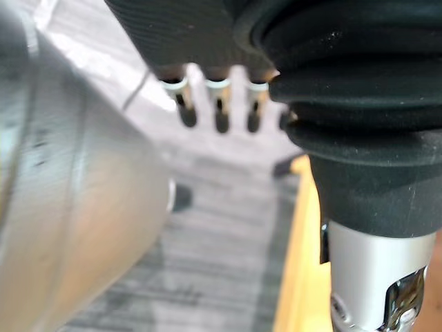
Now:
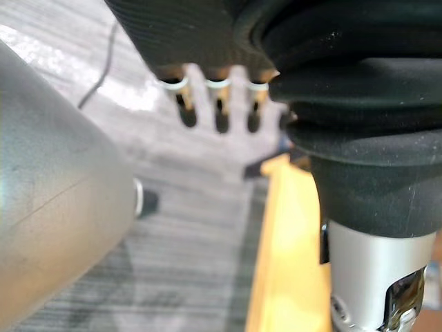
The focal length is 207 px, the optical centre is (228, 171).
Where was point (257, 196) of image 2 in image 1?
[287, 194]
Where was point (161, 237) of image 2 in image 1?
[194, 231]
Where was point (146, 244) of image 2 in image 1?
[180, 236]
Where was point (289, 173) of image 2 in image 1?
hidden
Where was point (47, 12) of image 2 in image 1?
[96, 21]
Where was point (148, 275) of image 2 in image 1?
[182, 266]
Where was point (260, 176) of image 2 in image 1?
[290, 174]
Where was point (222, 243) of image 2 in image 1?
[251, 240]
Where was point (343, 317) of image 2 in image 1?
on the gripper
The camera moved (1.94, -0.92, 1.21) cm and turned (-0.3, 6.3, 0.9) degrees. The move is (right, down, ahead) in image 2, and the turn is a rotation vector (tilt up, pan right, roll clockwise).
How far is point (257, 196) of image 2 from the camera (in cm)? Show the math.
Same point in image 1: (287, 194)
Lens distortion: small
Without the rotation = (287, 194) rotated by (0.3, -6.3, -0.9) degrees = (263, 192)
Disparity in x = 263 - 257 = 6 px, too small to triangulate
Depth by eye: about 63.0 cm
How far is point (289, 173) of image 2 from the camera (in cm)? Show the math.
Same point in image 1: hidden, so can't triangulate
Depth by eye: about 44.4 cm
